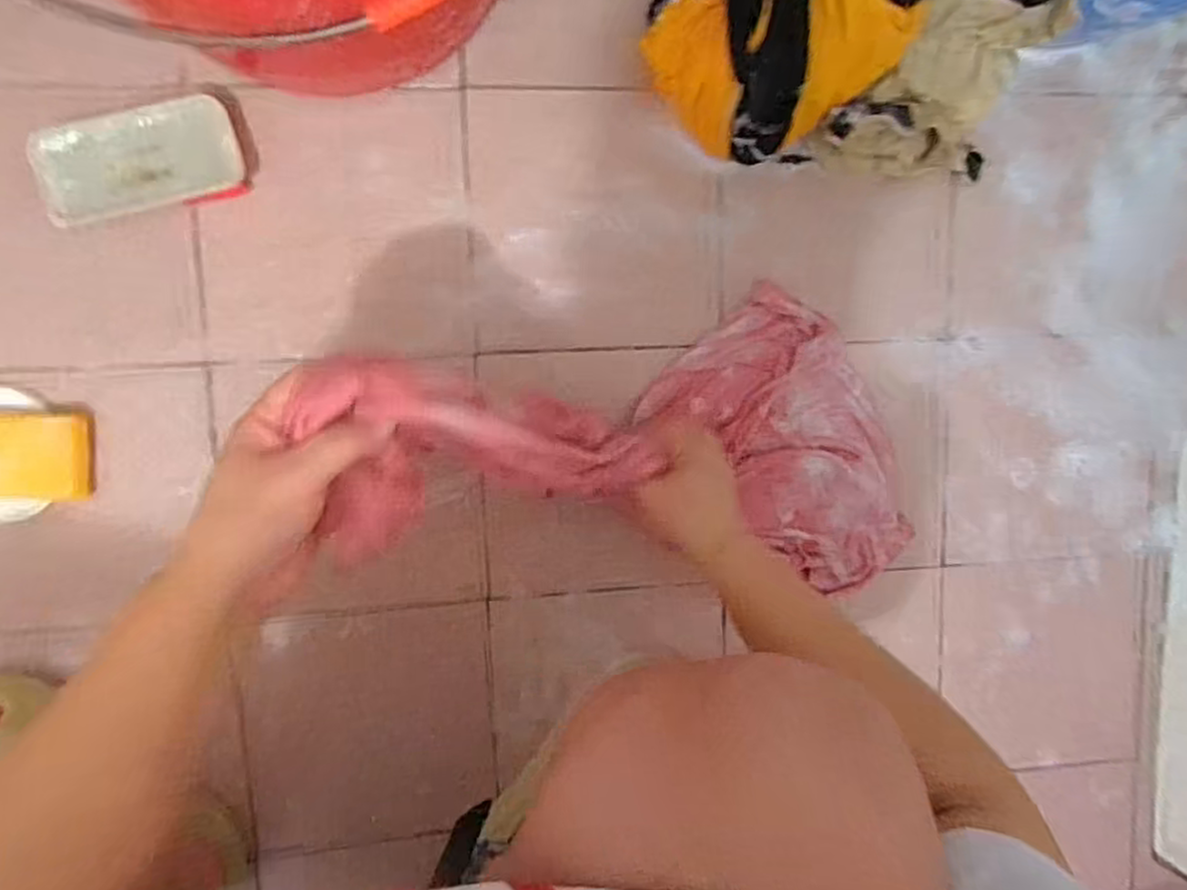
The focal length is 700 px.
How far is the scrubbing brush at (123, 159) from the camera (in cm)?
50.2
